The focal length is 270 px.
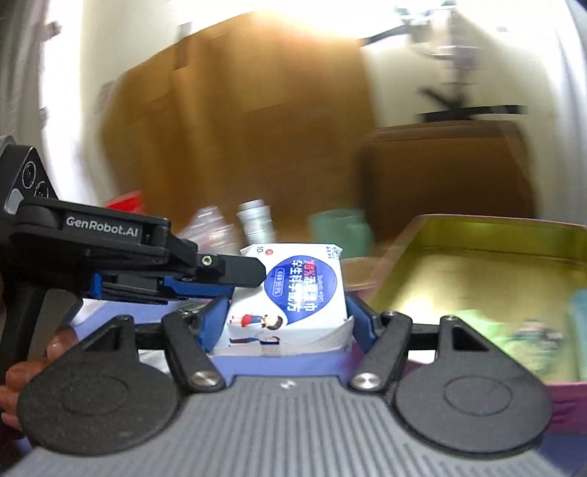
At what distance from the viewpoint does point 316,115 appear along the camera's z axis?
46.5 centimetres

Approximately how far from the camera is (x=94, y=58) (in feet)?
1.841

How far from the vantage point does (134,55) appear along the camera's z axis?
0.528 meters

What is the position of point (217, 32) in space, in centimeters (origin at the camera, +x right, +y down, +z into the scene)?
(-15.0, -43.5, 45.4)

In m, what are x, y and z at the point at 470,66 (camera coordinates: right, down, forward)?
(0.299, -0.269, 0.300)

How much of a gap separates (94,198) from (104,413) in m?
0.878

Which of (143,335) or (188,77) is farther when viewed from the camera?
(188,77)

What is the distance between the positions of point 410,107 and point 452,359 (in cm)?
46.2

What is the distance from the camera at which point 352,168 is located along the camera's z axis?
48.0 centimetres

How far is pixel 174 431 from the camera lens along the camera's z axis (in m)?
0.038

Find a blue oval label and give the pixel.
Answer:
(294, 290)

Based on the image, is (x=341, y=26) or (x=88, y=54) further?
(x=88, y=54)

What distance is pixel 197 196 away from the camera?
62.4 centimetres

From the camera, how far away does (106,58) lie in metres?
0.551

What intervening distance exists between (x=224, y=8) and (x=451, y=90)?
1.610 feet

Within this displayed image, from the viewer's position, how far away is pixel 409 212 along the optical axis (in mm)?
437

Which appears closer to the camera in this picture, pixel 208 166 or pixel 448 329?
pixel 448 329

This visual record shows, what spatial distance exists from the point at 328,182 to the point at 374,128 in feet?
0.447
